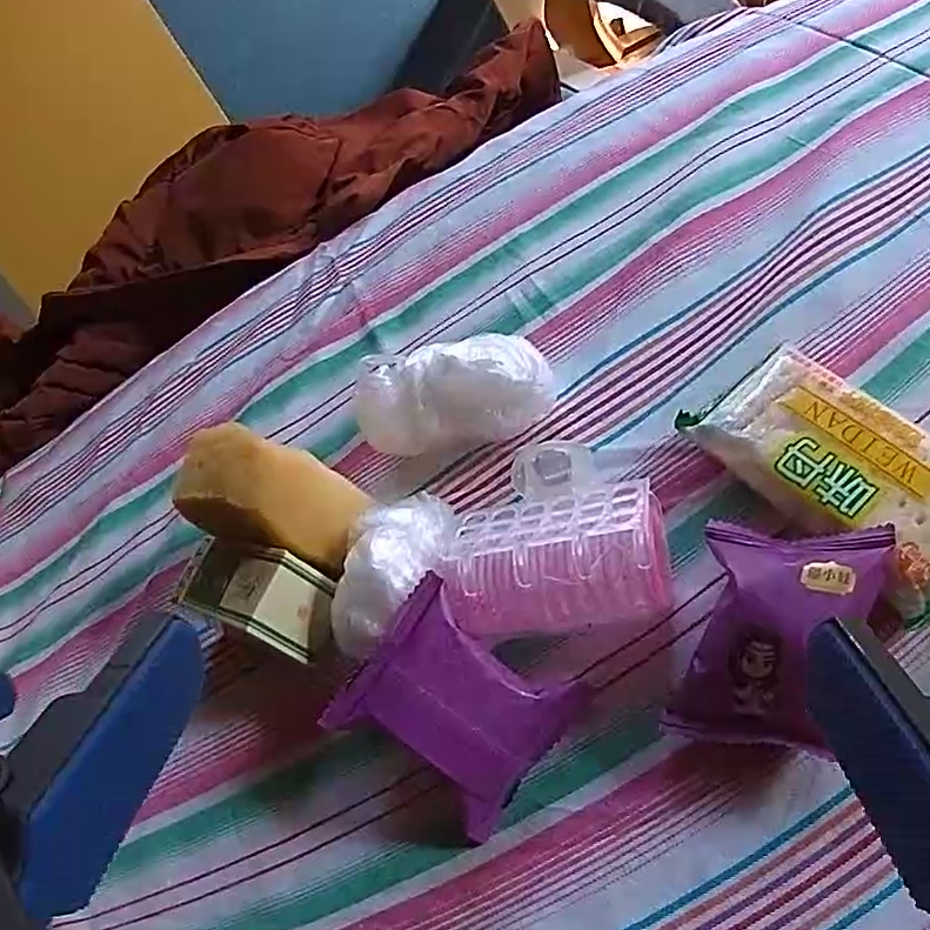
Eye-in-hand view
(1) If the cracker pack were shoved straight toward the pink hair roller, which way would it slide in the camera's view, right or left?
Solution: left
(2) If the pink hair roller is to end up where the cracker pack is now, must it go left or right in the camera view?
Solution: right
